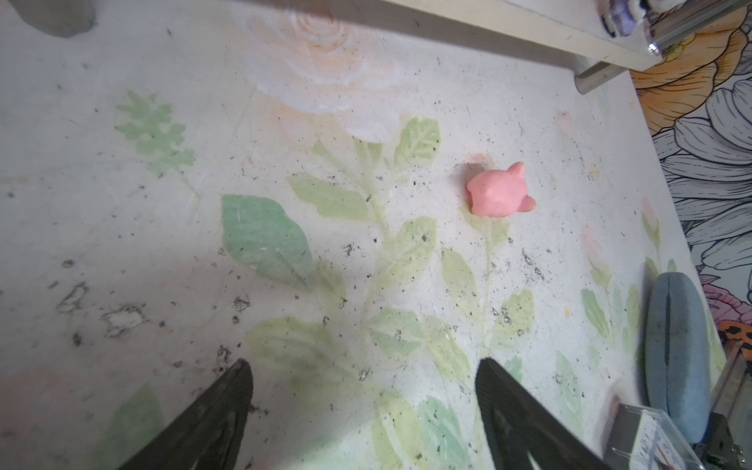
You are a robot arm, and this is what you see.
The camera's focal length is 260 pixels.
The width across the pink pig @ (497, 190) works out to 4.0 centimeters.
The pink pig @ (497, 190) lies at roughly 17.1 centimeters from the camera.
